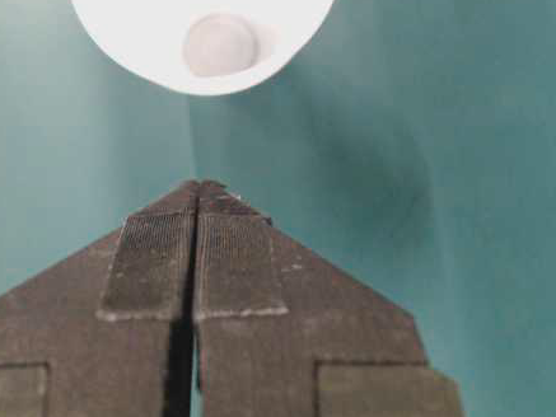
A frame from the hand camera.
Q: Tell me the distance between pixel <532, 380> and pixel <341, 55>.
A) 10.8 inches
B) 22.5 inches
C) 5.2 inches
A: C
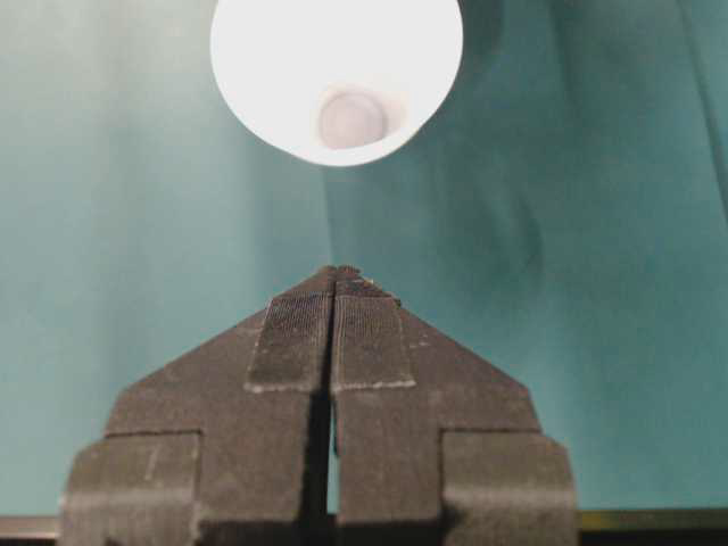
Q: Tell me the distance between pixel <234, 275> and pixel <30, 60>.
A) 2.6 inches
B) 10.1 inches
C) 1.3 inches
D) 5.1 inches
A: D
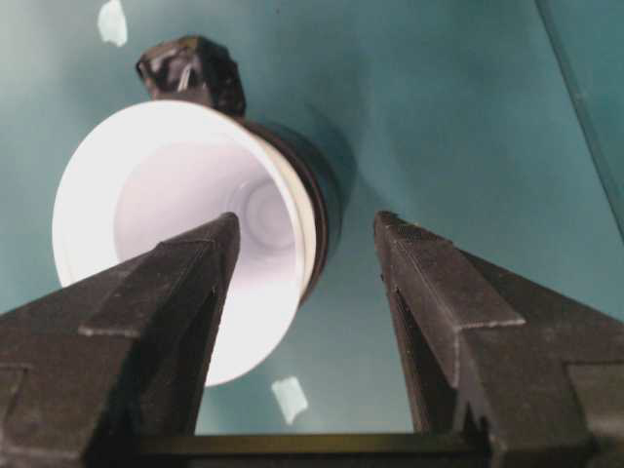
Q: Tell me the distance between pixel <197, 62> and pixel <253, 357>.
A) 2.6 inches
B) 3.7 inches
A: B
